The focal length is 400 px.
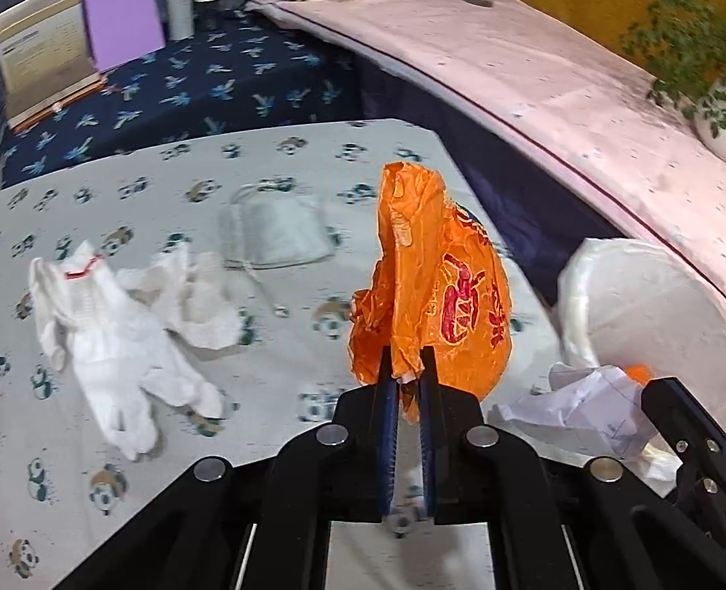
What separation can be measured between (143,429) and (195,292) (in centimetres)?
10.5

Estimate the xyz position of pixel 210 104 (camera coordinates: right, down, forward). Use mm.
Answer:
(-260, -303, 571)

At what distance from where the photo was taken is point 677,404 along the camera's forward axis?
126 mm

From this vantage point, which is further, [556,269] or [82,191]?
[556,269]

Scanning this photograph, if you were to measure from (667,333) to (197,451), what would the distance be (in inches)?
19.86

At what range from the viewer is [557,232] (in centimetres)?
61.7

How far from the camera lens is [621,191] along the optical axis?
0.372 m

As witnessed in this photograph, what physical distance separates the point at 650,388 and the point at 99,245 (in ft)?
1.437

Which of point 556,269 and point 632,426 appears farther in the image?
point 556,269

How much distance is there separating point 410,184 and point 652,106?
2.553 feet

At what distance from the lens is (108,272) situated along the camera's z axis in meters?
0.271

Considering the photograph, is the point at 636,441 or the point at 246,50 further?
the point at 246,50

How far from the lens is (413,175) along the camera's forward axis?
0.378 ft

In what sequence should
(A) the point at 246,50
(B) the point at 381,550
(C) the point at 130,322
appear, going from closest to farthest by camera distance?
(B) the point at 381,550, (C) the point at 130,322, (A) the point at 246,50

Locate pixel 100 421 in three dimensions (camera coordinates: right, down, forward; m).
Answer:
(-0.185, 0.092, 0.226)

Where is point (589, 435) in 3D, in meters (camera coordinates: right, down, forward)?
(0.104, 0.070, 0.159)

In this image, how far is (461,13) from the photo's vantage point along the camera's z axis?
0.740 meters

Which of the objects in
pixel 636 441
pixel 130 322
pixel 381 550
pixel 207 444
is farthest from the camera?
pixel 130 322

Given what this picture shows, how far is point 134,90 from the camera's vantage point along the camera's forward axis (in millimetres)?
559

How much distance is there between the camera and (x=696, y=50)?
382mm

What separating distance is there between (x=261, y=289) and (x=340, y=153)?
19.4cm

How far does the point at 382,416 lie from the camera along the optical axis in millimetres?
90

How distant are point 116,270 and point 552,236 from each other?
650mm
